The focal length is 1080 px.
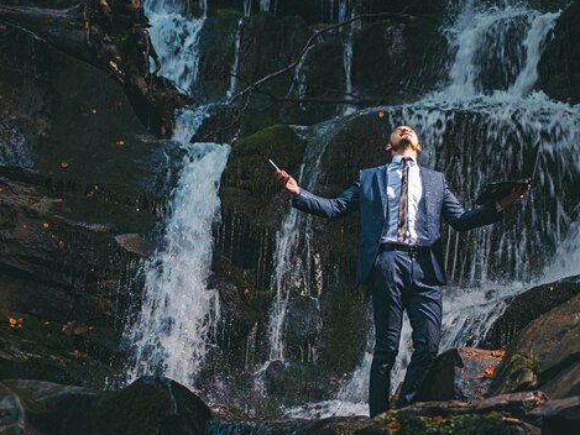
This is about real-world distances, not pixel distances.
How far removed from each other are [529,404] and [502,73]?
1296 cm

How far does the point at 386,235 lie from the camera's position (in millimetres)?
7518

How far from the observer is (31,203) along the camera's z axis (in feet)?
42.9

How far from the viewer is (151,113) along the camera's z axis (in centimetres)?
1678

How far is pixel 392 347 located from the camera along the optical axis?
7340 mm

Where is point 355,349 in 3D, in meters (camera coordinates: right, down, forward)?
(0.75, 1.52, 12.40)

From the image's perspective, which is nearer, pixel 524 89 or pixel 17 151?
pixel 17 151

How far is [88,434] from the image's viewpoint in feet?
28.6

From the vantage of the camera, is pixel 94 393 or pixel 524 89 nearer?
pixel 94 393

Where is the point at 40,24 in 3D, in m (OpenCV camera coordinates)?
(-3.59, -2.79, 15.60)

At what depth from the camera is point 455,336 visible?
1110 centimetres

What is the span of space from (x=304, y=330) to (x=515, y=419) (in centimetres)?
681

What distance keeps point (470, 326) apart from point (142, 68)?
25.3 ft

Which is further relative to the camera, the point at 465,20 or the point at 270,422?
the point at 465,20

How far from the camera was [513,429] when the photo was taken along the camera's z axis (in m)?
5.84

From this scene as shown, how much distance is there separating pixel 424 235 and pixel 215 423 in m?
2.79

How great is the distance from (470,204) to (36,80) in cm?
604

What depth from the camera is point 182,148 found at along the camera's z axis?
14.8m

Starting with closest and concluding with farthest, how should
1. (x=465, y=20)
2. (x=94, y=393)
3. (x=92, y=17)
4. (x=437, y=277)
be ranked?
1. (x=437, y=277)
2. (x=94, y=393)
3. (x=92, y=17)
4. (x=465, y=20)

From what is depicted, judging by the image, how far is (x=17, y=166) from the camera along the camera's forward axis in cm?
1358

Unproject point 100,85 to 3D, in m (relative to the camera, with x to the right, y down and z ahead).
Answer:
(-2.63, -1.83, 15.06)

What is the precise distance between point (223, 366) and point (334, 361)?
4.29ft

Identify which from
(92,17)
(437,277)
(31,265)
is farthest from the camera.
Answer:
(92,17)
